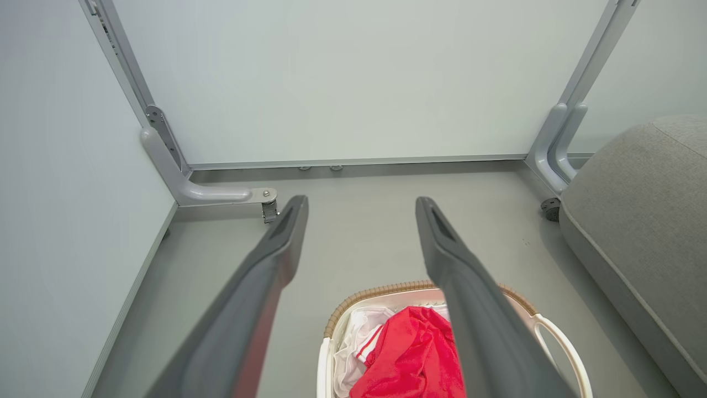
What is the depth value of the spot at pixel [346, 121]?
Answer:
638 mm.
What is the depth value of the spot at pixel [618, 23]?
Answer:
556 mm.
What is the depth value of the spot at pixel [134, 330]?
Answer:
459 mm.
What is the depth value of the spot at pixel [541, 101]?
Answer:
662 mm.
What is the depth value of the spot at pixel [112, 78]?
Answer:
399 mm.
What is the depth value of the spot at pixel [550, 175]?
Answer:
714 mm.
